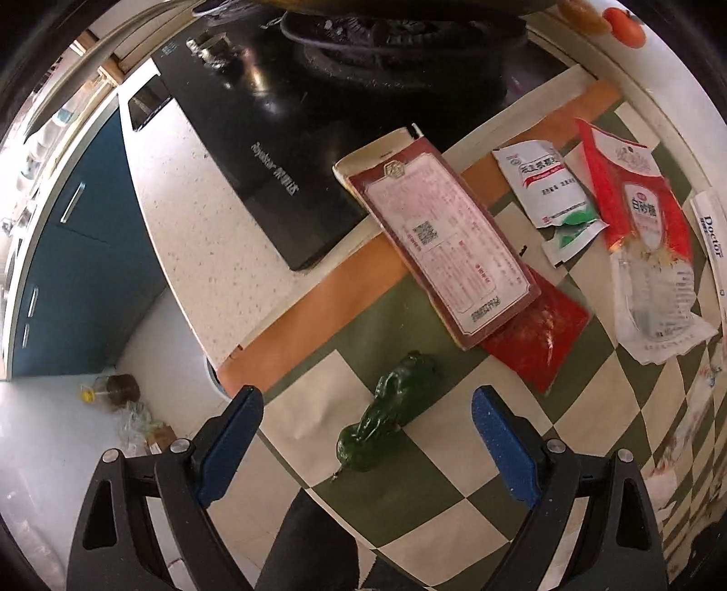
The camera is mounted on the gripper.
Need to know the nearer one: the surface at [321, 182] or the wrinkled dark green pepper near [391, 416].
the wrinkled dark green pepper near [391, 416]
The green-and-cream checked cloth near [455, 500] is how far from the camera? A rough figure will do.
16 centimetres
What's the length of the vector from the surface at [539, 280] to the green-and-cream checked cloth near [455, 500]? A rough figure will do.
17 centimetres
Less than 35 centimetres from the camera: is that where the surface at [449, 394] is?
yes
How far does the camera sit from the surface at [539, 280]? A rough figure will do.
17 centimetres
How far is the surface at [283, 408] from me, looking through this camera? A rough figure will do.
18 centimetres
